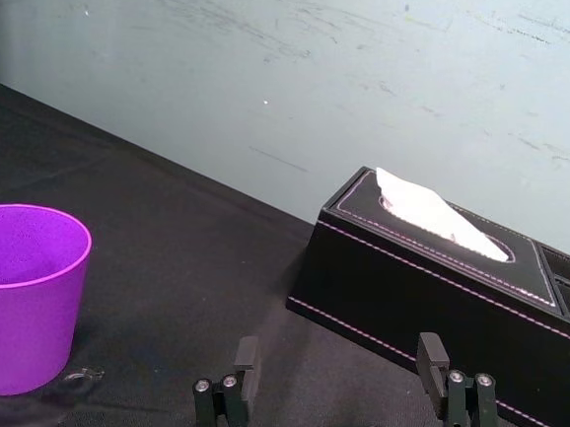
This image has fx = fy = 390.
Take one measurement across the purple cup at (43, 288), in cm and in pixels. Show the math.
Actual size: about 9.4 cm
Opposite edges: (43, 207), (43, 385)
Size in pixels = 385 - 207 = 178 px
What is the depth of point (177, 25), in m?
0.683
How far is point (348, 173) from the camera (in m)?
0.678
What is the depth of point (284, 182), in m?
0.727
